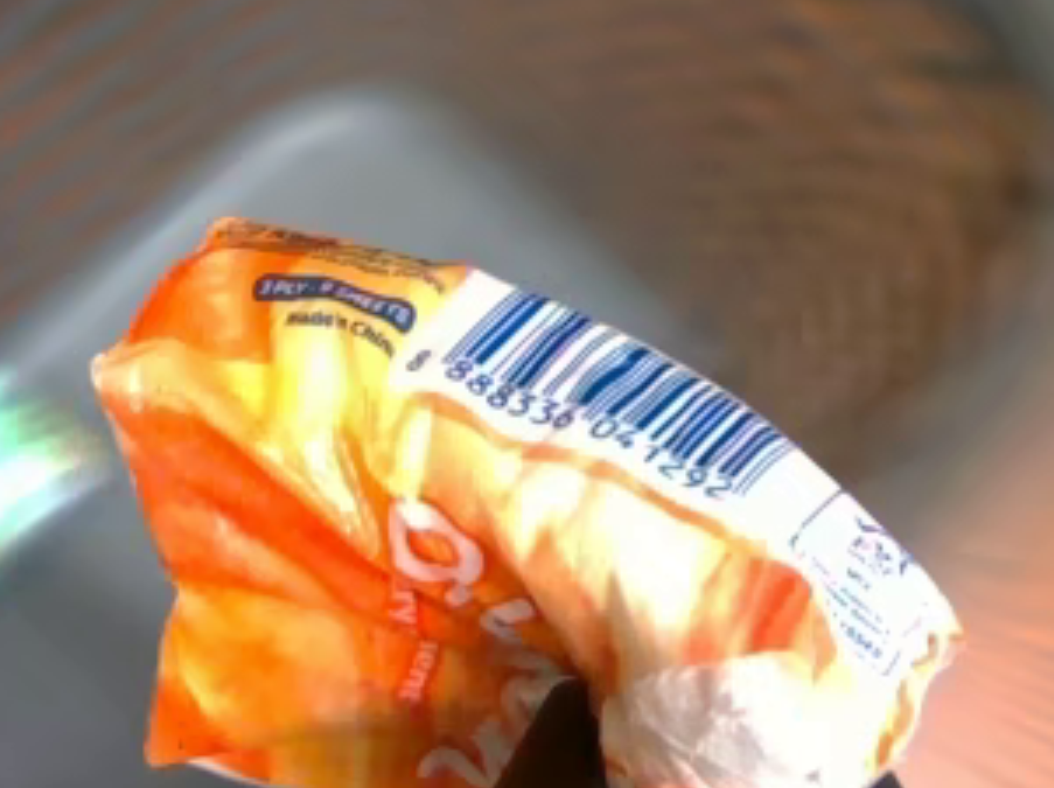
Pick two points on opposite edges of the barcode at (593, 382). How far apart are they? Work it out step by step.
Real size ≈ 2.6 cm
Edges: (472, 330), (775, 460)
Apparent size = √((775 - 472)² + (460 - 330)²) = 330 px
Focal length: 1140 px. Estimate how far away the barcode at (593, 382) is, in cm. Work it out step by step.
Distance from the camera = focal length · real size / apparent size = 1140 · 2.6 / 330 = 9.0 cm
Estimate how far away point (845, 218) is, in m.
0.545
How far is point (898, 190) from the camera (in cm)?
55.6
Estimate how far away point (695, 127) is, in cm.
54.3
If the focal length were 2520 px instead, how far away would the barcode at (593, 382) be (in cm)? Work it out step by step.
Distance from the camera = focal length · real size / apparent size = 2520 · 2.6 / 330 = 19.9 cm
